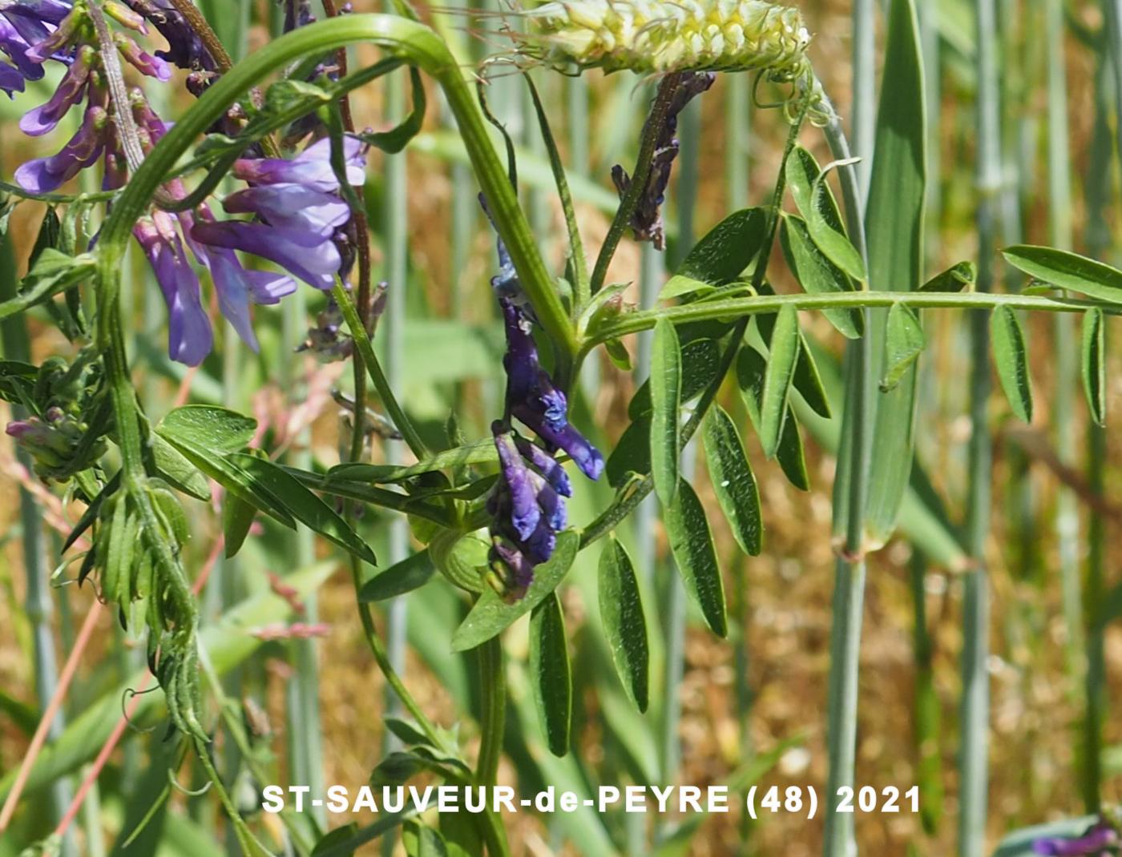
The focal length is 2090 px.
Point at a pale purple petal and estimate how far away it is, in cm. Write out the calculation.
Position in the image: (277, 248)
Endpoints: (195, 224), (339, 265)
Size in pixels = √((339 − 195)² + (265 − 224)²) = 150 px
True size ≈ 1.4 cm
Depth = focal length × true size ÷ size in pixels = 2090 × 1.4 ÷ 150 = 19.5 cm
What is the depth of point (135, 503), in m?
0.193
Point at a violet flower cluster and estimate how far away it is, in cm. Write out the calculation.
Position in the image: (524, 458)
Endpoints: (501, 239), (524, 593)
Size in pixels = √((524 − 501)² + (593 − 239)²) = 355 px
True size ≈ 3.7 cm
Depth = focal length × true size ÷ size in pixels = 2090 × 3.7 ÷ 355 = 21.8 cm
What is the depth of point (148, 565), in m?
0.194
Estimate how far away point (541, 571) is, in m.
0.218
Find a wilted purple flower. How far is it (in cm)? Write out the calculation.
Position in the image: (540, 394)
Endpoints: (499, 299), (589, 476)
Size in pixels = √((589 − 499)² + (476 − 299)²) = 199 px
True size ≈ 2.1 cm
Depth = focal length × true size ÷ size in pixels = 2090 × 2.1 ÷ 199 = 22.1 cm
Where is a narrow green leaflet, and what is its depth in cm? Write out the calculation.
Position in the image: (664, 411)
Endpoints: (664, 319), (664, 504)
Size in pixels = 504 − 319 = 185 px
True size ≈ 1.9 cm
Depth = focal length × true size ÷ size in pixels = 2090 × 1.9 ÷ 185 = 21.5 cm
